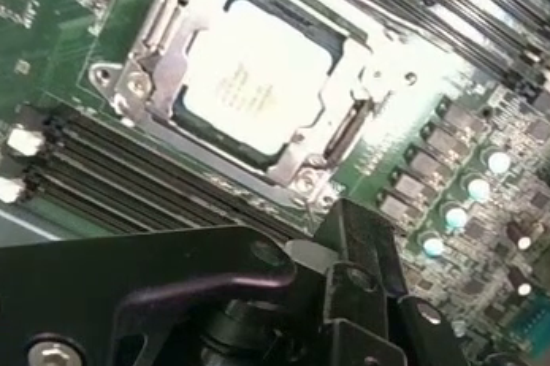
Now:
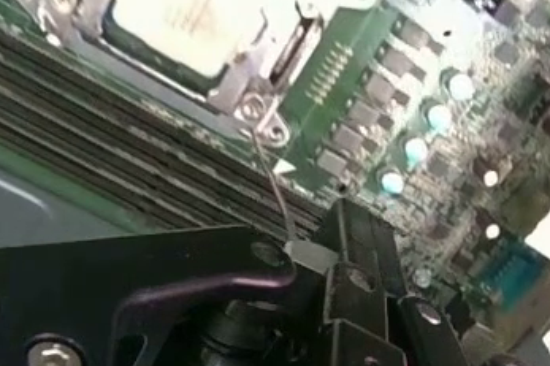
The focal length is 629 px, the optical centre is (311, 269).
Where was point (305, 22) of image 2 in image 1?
[357, 105]
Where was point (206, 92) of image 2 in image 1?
[265, 167]
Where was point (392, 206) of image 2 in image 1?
[430, 265]
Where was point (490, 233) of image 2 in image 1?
[522, 291]
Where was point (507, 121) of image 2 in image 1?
[539, 189]
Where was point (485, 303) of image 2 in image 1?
[514, 350]
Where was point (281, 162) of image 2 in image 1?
hidden
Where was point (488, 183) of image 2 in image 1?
[522, 246]
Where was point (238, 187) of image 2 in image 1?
hidden
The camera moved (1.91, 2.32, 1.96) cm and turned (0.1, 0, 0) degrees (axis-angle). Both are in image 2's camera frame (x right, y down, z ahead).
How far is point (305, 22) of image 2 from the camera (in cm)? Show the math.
Same point in image 1: (357, 105)
Lens distortion: small
Without the rotation = (357, 105) rotated by (-0.1, 0, 0) degrees = (357, 106)
Shift in y = 106 − 22 = 84 px
Pixels from centre = 106 − 269 = -163 px
Depth = (focal length × move down − pixels from centre × move ahead) / shift = (629 × 2.32 − (-163) × 1.96) / 84 = (1459.28 − (-319.48)) / 84 = 1778.76 / 84 = 21.2 cm
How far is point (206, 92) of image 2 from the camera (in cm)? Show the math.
Same point in image 1: (265, 167)
Lens distortion: small
Without the rotation = (265, 167) rotated by (-0.1, 0, 0) degrees = (265, 168)
Shift in y = 168 − 92 = 76 px
Pixels from centre = 168 − 269 = -101 px
Depth = (focal length × move down − pixels from centre × move ahead) / shift = (629 × 2.32 − (-101) × 1.96) / 76 = (1459.28 − (-197.96)) / 76 = 1657.24 / 76 = 21.8 cm
